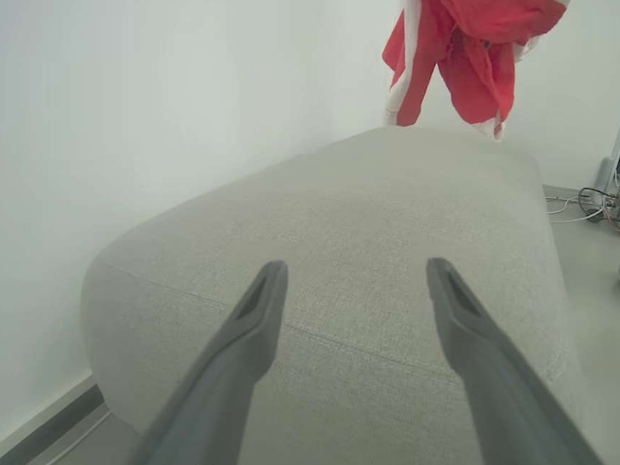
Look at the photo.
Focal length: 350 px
What distance is the point at (x=83, y=114) from the camera at? [cm] A rough figure will do. Tell me briefly.
Close to 55 centimeters.
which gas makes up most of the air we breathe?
nitrogen
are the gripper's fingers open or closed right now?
they're open, with a clear gap between them.
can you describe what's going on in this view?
a gripper with two dark fingers is facing a big grey padded surface next to a pale wall. some red and white fabric hangs into view at the top, and there are a few cables on the floor off to the right.
What distance is there between the point at (x=83, y=114) and point (x=72, y=10)? [cm] A rough figure will do. Tell me briefly.
Approximately 13 centimeters.
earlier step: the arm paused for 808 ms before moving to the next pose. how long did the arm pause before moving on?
808 ms
How far is point (x=309, y=15) located from point (x=315, y=113)? [cm] A rough figure will do. Tell me briefly.
Straight line: 25 centimeters.
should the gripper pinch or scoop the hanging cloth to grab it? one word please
pinch
